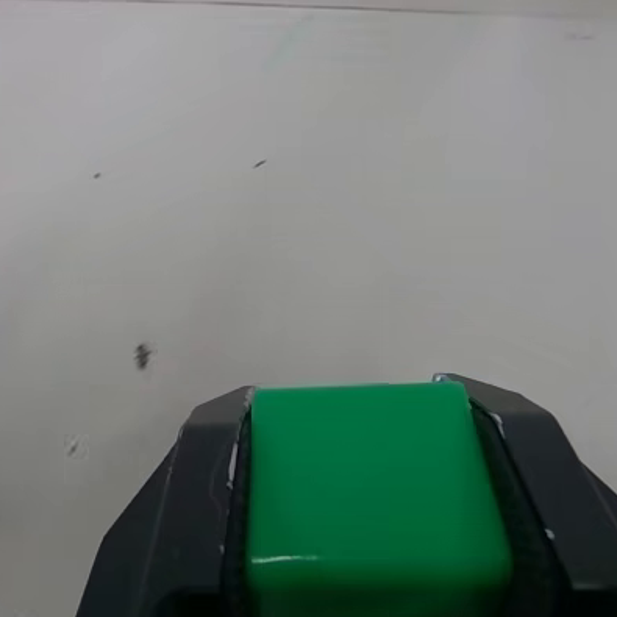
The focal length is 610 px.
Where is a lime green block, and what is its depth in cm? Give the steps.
Location: (380, 555)
Edges: (249, 527), (502, 527)
Apparent size = 502 − 249 = 253 px
True size ≈ 2.7 cm
Depth = focal length × true size ÷ apparent size = 610 × 2.7 ÷ 253 = 6.5 cm
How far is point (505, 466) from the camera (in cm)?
6.7
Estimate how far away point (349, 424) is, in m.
0.077
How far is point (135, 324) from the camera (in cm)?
14.7
